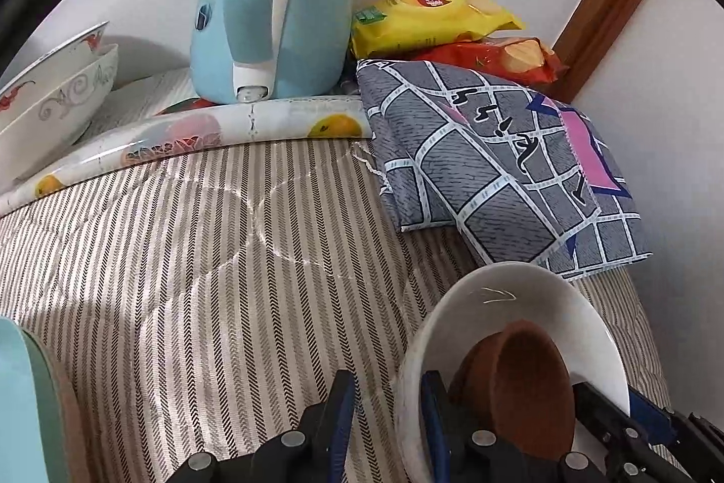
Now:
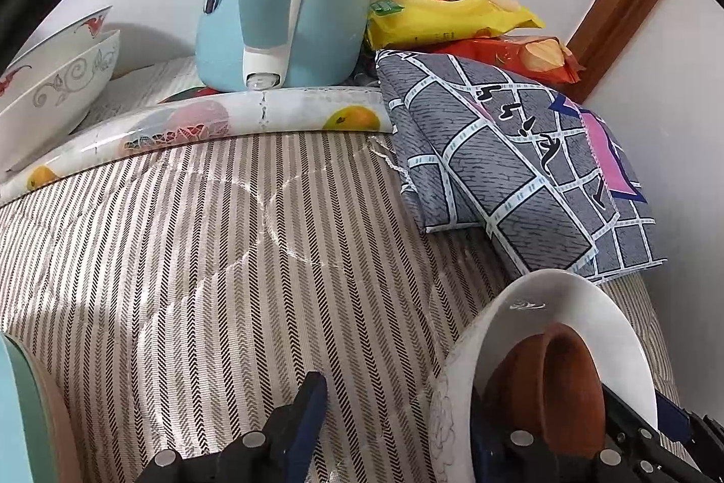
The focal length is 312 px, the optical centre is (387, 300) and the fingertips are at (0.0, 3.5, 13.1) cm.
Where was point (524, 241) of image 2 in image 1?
[489, 236]
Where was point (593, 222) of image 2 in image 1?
[571, 218]
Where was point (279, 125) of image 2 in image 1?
[267, 135]
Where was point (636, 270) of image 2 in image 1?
[620, 264]
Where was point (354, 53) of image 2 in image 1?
[339, 62]
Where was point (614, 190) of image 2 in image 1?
[596, 186]
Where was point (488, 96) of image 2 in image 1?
[464, 99]
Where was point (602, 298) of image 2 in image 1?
[569, 291]
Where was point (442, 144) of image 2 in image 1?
[414, 148]
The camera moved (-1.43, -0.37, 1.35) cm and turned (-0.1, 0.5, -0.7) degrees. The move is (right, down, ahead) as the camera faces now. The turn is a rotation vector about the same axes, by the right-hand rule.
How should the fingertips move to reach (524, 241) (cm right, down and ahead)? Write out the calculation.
In image 1: (489, 236)
Lens distortion: too large to triangulate
Depth ≈ 13.5 cm
Right of the camera ≈ 6.4 cm
Down from the camera ≈ -2.8 cm
Offset = (right, down, depth) - fingertips = (6.4, -2.8, 13.5) - (0.0, 3.5, 13.1) = (6.4, -6.3, 0.4) cm
Between the fingers? no
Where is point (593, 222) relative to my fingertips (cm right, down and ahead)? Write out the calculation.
In image 1: (571, 218)
Lens distortion: too large to triangulate
Depth ≈ 19.7 cm
Right of the camera ≈ 15.8 cm
Down from the camera ≈ -6.0 cm
Offset = (right, down, depth) - fingertips = (15.8, -6.0, 19.7) - (0.0, 3.5, 13.1) = (15.8, -9.5, 6.6) cm
Between the fingers? no
